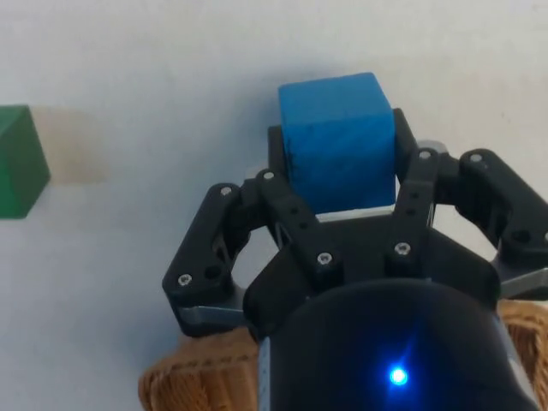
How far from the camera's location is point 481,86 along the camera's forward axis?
0.311 meters

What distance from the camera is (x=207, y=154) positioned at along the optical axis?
333 mm

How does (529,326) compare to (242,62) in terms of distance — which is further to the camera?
(529,326)

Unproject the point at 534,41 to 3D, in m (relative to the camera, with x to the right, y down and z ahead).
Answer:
(0.147, -0.098, 0.297)

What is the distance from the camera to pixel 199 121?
0.320 m

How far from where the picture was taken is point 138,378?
452mm

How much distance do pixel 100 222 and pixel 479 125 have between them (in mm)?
256

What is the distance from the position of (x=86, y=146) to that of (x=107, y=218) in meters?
0.055

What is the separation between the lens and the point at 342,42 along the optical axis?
11.61 inches

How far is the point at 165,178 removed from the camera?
1.121 feet

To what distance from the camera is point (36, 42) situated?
292 millimetres

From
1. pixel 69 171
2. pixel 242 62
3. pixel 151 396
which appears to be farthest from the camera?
pixel 151 396

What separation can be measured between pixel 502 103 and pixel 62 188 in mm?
283

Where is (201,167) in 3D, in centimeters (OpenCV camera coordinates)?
(-4.8, -3.1, 33.8)

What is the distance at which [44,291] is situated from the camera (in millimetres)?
394

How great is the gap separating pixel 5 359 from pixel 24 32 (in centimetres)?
27.7

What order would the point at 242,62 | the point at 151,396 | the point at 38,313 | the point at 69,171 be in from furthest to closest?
the point at 38,313
the point at 151,396
the point at 69,171
the point at 242,62

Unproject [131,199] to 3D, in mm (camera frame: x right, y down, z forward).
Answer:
(-97, -10, 350)

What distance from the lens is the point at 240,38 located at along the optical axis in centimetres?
29.3

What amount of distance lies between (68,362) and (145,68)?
0.267m

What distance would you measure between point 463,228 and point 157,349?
0.854 ft

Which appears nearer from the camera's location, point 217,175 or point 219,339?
point 217,175

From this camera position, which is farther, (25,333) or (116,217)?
(25,333)
